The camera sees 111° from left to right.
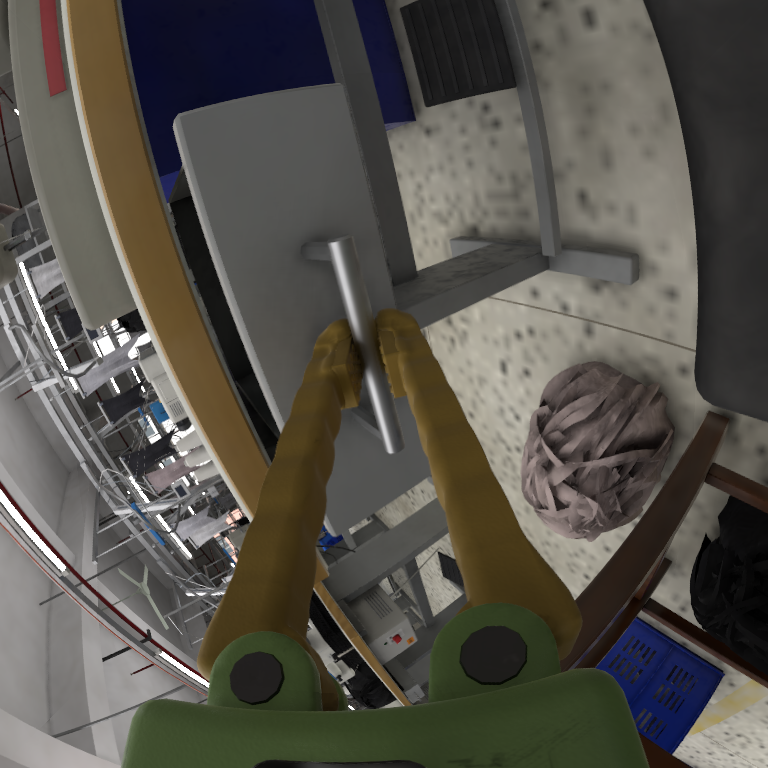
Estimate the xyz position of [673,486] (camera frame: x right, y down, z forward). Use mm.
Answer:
(450, 159, 487)

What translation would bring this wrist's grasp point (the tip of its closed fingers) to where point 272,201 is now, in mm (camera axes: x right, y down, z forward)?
(-41, -59, -21)

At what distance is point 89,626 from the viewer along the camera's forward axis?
296.5cm

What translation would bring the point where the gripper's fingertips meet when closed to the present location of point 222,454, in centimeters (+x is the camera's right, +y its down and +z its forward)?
(-11.0, 6.9, 9.3)

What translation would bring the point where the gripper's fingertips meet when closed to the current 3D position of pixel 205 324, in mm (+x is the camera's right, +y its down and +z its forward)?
(-109, -20, 64)

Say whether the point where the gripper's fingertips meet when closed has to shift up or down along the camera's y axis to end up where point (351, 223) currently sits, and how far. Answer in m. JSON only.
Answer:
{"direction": "up", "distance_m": 0.057}

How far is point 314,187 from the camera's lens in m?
0.16

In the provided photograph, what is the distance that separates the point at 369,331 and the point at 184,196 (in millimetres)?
326

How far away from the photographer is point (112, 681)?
3249 millimetres

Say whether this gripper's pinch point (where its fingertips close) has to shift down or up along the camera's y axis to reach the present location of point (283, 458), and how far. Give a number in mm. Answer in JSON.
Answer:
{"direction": "down", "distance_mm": 38}

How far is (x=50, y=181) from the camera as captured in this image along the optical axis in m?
0.24

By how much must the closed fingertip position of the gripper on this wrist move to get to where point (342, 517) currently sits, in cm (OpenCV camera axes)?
(-1.9, 9.8, 5.6)

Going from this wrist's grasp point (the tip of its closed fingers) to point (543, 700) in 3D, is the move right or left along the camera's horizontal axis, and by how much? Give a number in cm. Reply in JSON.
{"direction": "right", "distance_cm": 2.1}

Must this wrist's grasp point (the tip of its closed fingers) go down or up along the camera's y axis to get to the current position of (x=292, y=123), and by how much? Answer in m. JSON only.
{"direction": "up", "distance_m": 0.095}

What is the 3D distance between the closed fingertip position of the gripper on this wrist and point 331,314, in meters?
0.03

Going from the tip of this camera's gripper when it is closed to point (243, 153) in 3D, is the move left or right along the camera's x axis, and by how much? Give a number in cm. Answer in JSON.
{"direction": "left", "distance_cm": 5.2}

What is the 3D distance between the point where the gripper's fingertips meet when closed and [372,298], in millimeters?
33

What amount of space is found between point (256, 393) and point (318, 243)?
0.950 feet

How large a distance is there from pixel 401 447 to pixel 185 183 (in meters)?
0.26

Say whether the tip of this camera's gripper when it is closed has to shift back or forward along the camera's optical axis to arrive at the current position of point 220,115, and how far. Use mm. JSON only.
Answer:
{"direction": "back", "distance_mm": 47}
